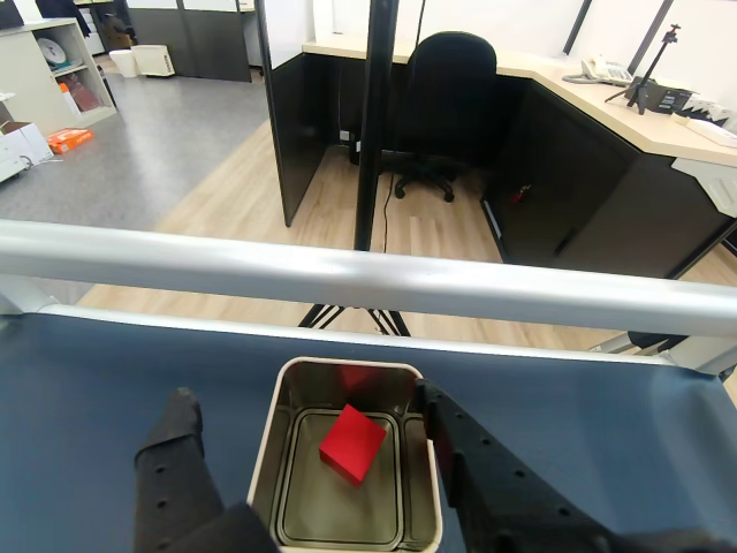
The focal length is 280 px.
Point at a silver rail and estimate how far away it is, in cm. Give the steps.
Location: (127, 258)
Endpoints: (366, 305), (370, 253)
Size in pixels = √((370 - 366)² + (305 - 253)²) = 52 px
Real size ≈ 3.9 cm
Distance from the camera = focal length · real size / size in pixels = 280 · 3.9 / 52 = 21.0 cm
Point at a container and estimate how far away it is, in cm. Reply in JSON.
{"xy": [308, 506], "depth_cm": 16.2}
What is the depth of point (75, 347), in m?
0.24
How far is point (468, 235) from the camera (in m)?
1.34
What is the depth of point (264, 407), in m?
0.22
